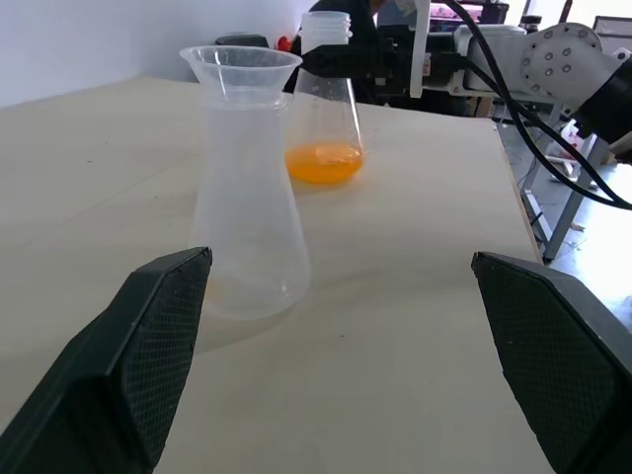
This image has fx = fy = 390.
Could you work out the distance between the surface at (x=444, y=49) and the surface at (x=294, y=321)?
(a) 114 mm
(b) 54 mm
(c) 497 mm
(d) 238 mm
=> d
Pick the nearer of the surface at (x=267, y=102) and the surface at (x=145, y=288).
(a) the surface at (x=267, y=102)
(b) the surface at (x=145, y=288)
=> b
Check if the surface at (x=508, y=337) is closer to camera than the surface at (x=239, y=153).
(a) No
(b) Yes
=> b
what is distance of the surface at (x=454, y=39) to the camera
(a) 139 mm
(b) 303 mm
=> b
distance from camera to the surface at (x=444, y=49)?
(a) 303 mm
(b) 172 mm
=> a
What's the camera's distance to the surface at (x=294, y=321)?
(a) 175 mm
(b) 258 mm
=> b
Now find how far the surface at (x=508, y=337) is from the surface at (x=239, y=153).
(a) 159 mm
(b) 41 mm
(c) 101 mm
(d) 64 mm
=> a
